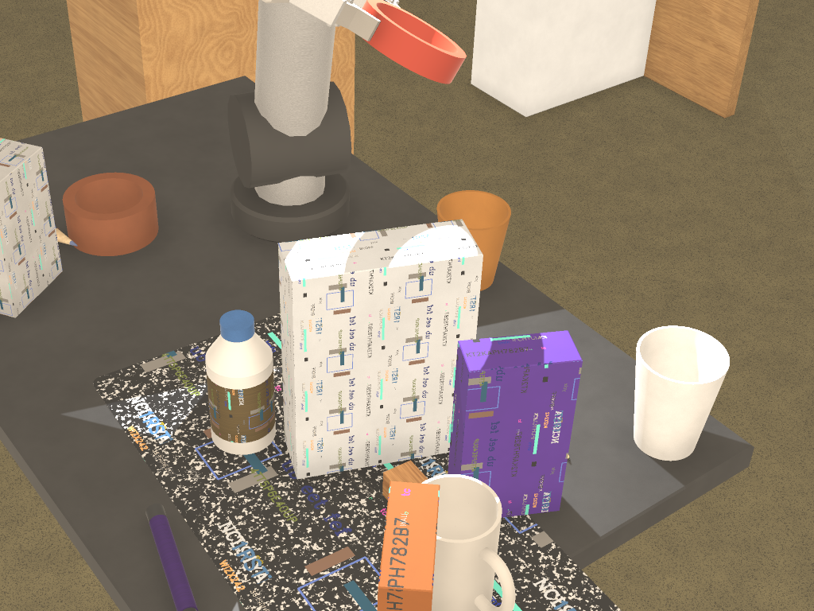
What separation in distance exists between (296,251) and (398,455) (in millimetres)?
233

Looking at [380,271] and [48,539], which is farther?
[48,539]

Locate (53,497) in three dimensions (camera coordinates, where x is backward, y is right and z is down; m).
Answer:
(-1.086, -0.312, 0.169)

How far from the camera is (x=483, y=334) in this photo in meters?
1.294

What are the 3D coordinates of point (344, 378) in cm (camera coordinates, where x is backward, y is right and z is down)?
(-105.6, -5.4, 6.2)

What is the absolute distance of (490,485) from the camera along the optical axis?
1056mm

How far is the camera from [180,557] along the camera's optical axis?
3.353ft

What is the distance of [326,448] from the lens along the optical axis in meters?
1.100

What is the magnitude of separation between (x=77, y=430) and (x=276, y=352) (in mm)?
215

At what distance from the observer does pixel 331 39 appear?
1.280 metres

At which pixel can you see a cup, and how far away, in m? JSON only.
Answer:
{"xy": [672, 402], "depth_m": 1.096}

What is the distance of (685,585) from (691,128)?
1438 millimetres

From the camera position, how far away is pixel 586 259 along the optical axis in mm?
2500

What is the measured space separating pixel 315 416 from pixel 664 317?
1.406m

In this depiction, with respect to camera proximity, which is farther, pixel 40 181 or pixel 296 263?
pixel 40 181

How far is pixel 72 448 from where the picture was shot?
3.727 ft

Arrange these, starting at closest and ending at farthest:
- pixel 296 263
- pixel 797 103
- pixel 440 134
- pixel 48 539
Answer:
pixel 296 263, pixel 48 539, pixel 440 134, pixel 797 103

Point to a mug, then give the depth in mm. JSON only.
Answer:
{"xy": [470, 557], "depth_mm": 942}

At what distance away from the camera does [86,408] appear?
3.872ft
